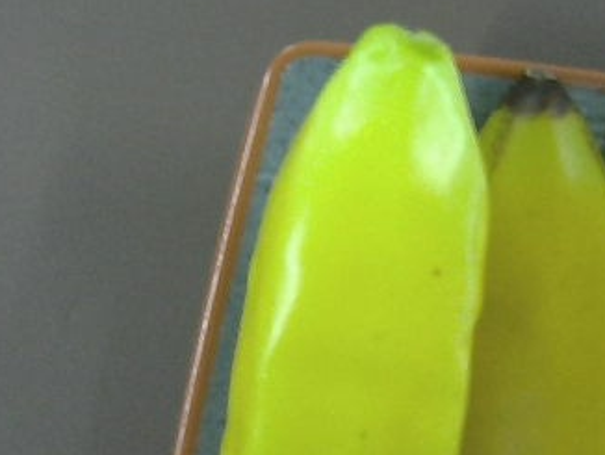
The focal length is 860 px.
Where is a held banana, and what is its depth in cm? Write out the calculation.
Location: (346, 288)
Edge pixels: (250, 279), (477, 311)
Size in the image = sqrt((477 - 250)^2 + (311 - 279)^2) = 229 px
True size ≈ 3.3 cm
Depth = focal length * true size / size in the image = 860 * 3.3 / 229 = 12.4 cm
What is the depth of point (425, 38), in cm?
12.4
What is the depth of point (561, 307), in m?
0.158
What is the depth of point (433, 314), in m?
0.118
